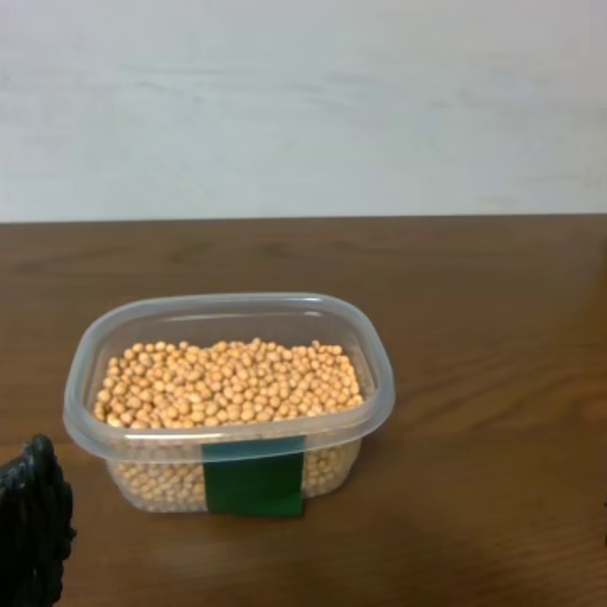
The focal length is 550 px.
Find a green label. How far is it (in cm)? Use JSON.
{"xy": [253, 486], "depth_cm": 26.2}
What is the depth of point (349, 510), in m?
0.29
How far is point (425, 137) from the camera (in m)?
0.60
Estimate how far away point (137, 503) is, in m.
0.27
